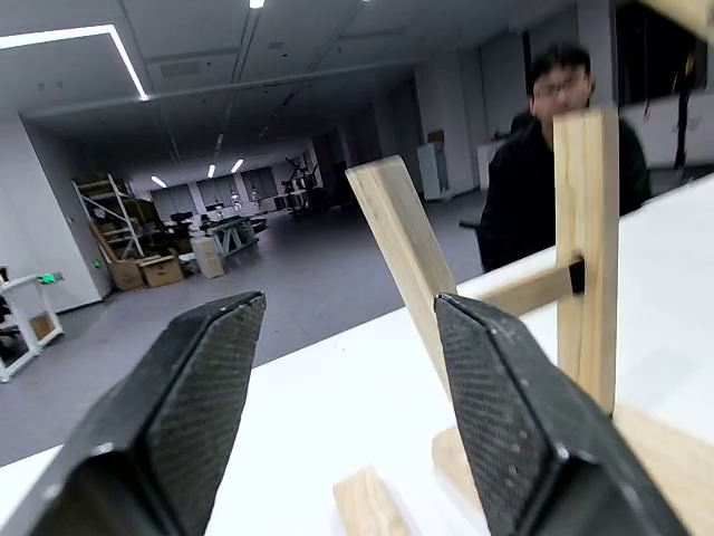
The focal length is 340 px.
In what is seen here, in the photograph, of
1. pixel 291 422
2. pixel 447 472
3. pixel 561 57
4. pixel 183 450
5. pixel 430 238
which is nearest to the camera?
pixel 183 450

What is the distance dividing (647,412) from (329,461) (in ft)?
0.896

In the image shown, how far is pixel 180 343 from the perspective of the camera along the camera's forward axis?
65 millimetres

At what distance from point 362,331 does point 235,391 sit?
44.3 centimetres

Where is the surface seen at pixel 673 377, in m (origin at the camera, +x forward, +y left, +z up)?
(0.307, -0.289, -0.084)

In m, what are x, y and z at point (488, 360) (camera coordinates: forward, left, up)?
(0.065, -0.025, -0.014)

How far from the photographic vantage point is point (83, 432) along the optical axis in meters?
0.049

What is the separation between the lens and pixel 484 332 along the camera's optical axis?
6.9 cm

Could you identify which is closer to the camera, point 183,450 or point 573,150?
point 183,450

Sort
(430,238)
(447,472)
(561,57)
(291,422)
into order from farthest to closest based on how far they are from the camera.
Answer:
(561,57)
(291,422)
(447,472)
(430,238)

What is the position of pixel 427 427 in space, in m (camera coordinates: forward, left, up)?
(0.321, -0.068, -0.134)

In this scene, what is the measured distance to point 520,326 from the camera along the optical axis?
0.069m

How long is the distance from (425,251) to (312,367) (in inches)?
12.66

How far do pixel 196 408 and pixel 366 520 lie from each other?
0.697 feet

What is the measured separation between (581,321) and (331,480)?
0.236 meters

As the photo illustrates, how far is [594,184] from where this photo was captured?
0.234m

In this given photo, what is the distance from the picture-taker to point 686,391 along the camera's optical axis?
0.290 metres

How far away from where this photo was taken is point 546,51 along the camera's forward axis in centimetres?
106.0

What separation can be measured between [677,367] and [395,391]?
0.881 feet

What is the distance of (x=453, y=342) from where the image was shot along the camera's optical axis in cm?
8.5

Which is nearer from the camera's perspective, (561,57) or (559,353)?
(559,353)

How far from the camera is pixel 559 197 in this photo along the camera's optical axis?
10.08 inches

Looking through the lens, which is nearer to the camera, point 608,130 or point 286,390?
point 608,130
